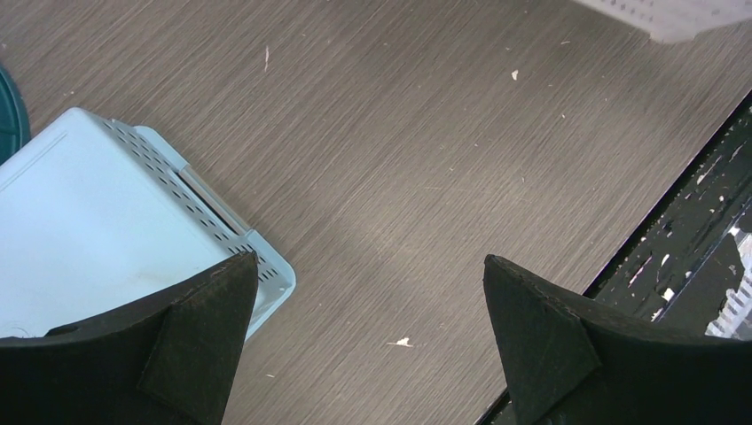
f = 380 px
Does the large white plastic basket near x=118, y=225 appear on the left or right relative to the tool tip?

left

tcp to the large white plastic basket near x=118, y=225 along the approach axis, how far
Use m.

0.078

